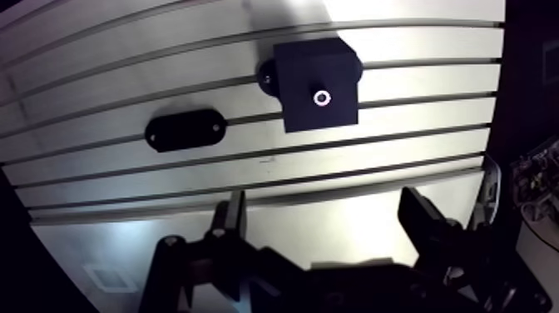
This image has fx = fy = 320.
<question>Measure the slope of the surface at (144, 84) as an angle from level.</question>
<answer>approx. 0 degrees</answer>
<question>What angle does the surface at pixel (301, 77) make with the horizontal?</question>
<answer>approx. 1 degree</answer>
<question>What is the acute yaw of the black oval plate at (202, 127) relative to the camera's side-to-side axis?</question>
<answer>approx. 4 degrees</answer>
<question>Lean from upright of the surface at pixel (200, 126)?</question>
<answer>approx. 63 degrees</answer>
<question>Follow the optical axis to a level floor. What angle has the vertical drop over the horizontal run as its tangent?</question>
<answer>approx. 57 degrees</answer>
